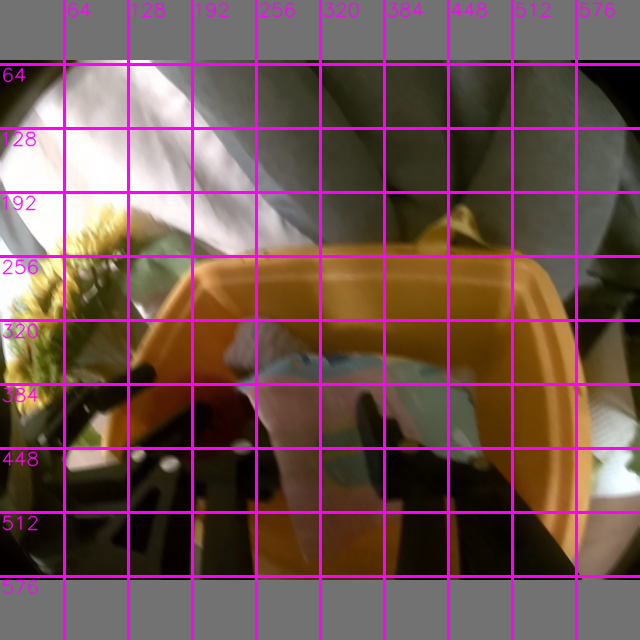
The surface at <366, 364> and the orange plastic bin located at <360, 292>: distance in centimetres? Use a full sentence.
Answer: distance from the surface at <366, 364> to the orange plastic bin located at <360, 292> is roughly 5.6 centimeters
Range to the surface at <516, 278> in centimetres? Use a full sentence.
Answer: From the lens, the surface at <516, 278> is about 12.3 centimeters away.
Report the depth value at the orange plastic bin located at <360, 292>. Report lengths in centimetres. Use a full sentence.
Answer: The camera sees the orange plastic bin located at <360, 292> at a depth of 17.5 centimeters.
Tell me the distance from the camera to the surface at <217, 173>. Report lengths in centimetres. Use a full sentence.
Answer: The picture puts the surface at <217, 173> at a depth of 19.8 centimeters.
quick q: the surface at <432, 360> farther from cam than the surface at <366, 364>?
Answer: Yep.
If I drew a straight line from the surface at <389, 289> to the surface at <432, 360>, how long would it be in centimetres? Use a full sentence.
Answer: The real-world distance between the surface at <389, 289> and the surface at <432, 360> is approximately 9.8 centimeters.
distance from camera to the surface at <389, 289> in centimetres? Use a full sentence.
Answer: The camera is separated from the surface at <389, 289> by 16.6 centimeters.
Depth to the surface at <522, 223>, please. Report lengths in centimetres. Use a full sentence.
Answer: The range from the camera to the surface at <522, 223> is 10.1 centimeters.
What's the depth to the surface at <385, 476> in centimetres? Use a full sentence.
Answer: The surface at <385, 476> sits 6.8 centimeters from the camera.
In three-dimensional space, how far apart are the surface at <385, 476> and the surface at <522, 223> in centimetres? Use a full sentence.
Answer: The actual distance between the surface at <385, 476> and the surface at <522, 223> is close to 15.4 centimeters.
